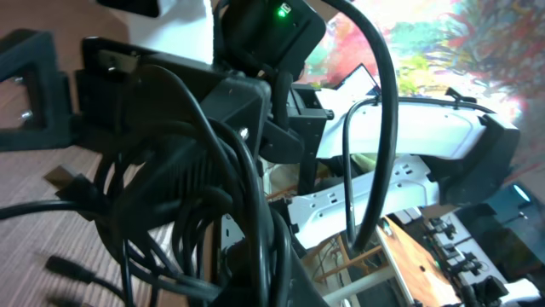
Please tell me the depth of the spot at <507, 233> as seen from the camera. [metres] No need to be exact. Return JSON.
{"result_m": 2.88}
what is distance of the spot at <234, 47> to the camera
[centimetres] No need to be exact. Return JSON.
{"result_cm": 21}
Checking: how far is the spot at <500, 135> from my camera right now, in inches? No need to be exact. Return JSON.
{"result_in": 11}
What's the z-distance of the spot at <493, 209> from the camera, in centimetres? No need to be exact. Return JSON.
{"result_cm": 299}
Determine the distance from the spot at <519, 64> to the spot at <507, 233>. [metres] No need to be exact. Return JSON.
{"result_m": 1.80}
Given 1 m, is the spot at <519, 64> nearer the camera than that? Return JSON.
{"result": false}
